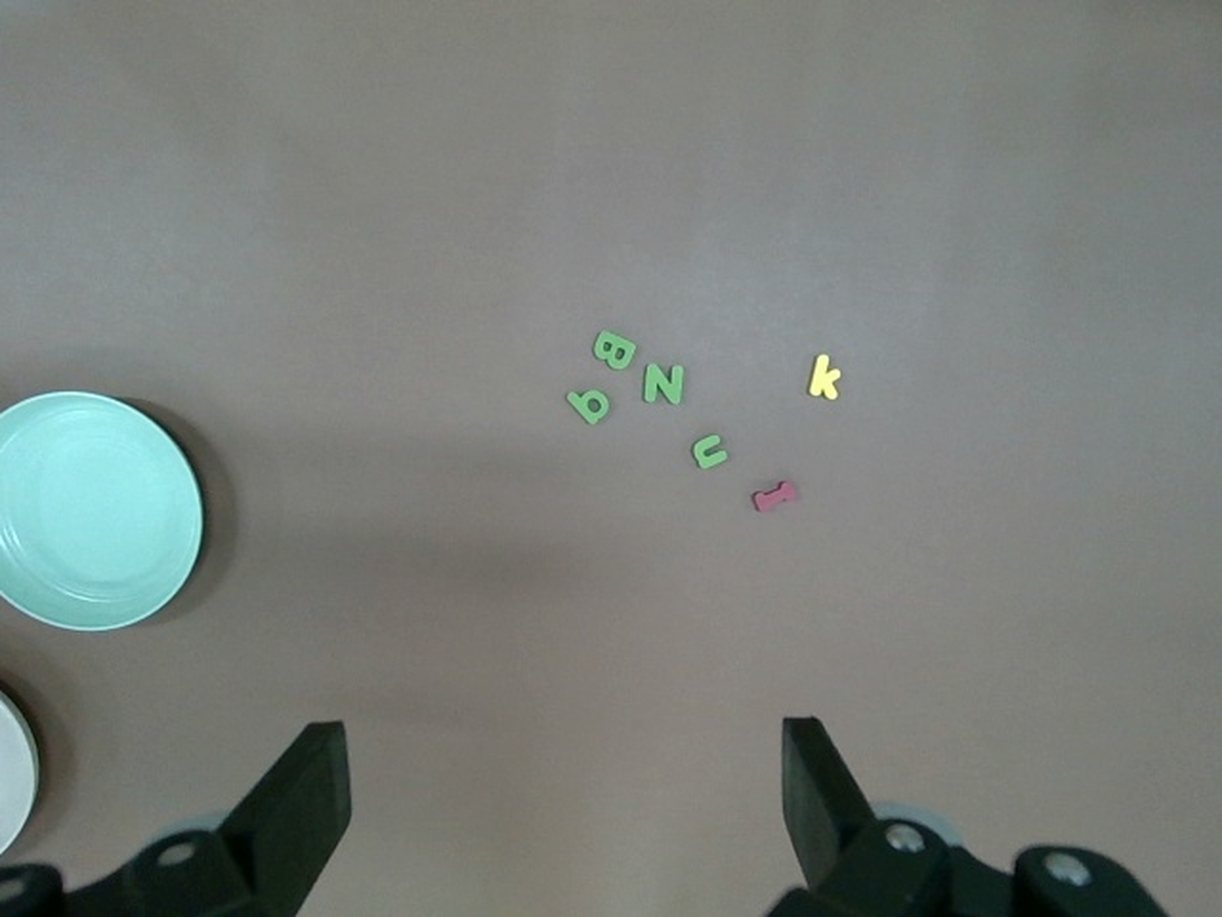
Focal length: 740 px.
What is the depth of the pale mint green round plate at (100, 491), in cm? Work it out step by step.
True size ≈ 19.5 cm
Edge pixels: (101, 396), (101, 629)
Size in the image = 629 - 396 = 233 px
Distance = focal length · true size / size in the image = 740 · 19.5 / 233 = 61.9 cm
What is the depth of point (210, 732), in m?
0.650
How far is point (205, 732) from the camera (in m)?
0.650
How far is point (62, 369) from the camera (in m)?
0.613
